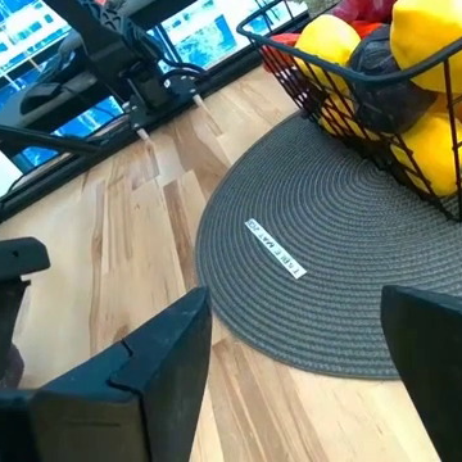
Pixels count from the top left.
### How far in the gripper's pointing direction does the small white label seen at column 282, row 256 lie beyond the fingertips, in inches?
8.1 in.

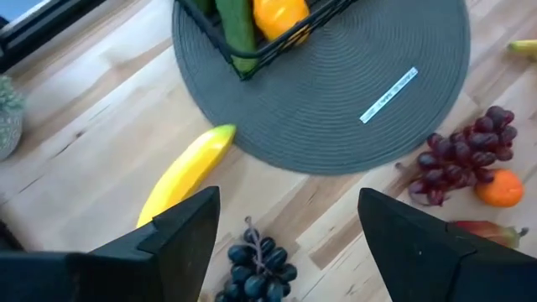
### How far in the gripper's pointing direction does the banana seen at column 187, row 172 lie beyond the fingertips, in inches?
6.0 in.

